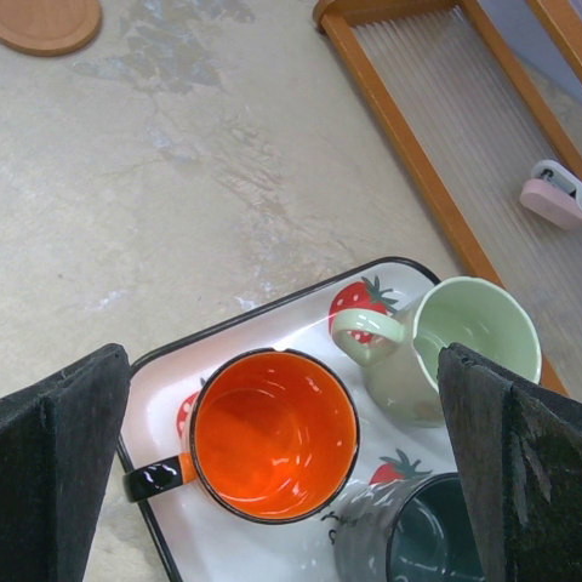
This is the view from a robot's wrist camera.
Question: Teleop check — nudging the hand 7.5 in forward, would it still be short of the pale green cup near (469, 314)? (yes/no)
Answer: No.

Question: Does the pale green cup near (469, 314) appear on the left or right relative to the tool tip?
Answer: right

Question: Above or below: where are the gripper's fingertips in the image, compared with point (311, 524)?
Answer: Above.

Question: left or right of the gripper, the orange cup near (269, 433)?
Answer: left

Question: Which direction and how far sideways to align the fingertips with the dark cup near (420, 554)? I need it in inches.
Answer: right by 3

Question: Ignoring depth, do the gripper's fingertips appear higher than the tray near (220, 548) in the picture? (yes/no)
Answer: Yes.

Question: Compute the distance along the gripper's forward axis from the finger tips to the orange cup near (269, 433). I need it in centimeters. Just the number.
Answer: 6

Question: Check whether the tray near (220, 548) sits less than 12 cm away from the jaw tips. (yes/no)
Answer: No.

